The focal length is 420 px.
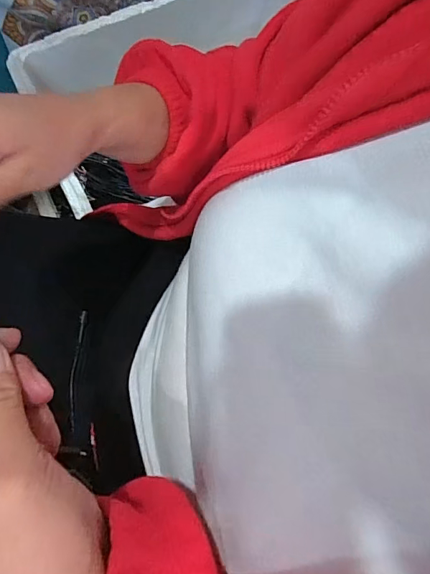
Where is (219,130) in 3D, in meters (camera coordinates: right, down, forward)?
(0.002, -0.125, 0.317)

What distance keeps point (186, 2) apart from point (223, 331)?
2.086 feet

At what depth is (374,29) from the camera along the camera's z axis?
21.0cm

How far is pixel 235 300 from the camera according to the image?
0.24 m

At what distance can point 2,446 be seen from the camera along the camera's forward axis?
0.16m

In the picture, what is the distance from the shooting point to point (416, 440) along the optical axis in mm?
184

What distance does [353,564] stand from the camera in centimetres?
18.5

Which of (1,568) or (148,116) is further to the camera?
(148,116)

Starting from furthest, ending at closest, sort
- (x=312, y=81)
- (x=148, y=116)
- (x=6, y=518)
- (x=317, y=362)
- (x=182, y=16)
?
1. (x=182, y=16)
2. (x=148, y=116)
3. (x=312, y=81)
4. (x=317, y=362)
5. (x=6, y=518)

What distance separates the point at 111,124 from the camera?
0.25 m

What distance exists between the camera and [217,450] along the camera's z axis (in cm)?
23.3

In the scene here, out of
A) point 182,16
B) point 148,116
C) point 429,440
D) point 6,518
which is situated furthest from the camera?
point 182,16

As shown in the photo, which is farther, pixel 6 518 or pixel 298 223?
pixel 298 223

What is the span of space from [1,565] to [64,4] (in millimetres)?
770

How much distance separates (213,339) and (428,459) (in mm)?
108

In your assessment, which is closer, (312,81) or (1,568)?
(1,568)

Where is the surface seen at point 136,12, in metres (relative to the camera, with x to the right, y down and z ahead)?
(-0.128, -0.449, 0.604)

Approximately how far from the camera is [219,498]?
0.23 m

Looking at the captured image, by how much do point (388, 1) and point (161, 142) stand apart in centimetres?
16.9

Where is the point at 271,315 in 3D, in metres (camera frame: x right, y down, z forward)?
(0.027, 0.010, 0.229)

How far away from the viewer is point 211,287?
0.845 ft

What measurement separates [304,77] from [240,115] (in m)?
0.09

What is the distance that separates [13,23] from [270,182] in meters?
0.68
